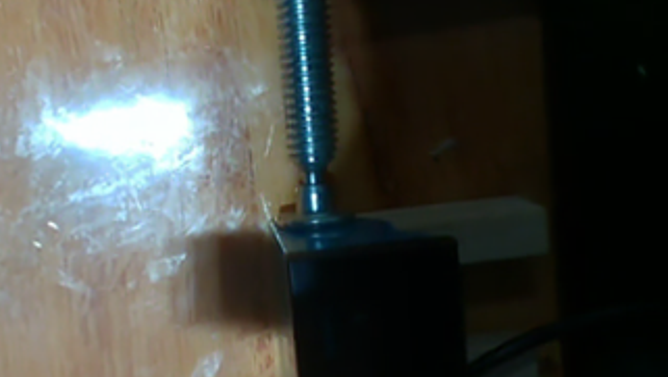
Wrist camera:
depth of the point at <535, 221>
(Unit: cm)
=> around 29.7 centimetres
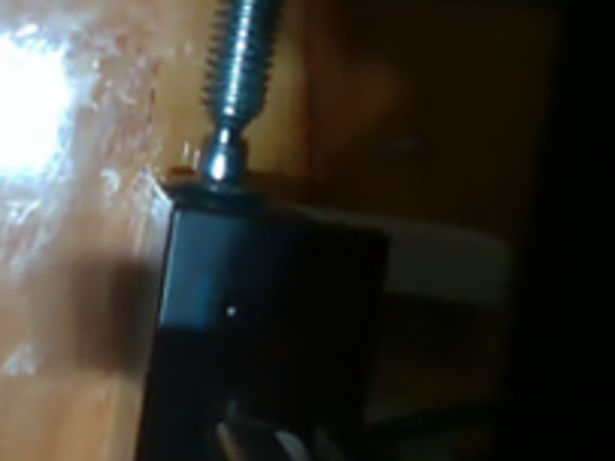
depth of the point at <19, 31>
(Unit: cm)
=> around 33.2 centimetres
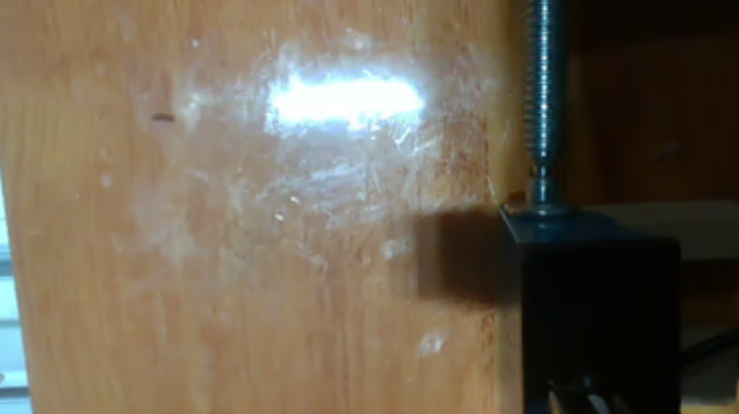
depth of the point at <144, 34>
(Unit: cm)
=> around 30.9 centimetres
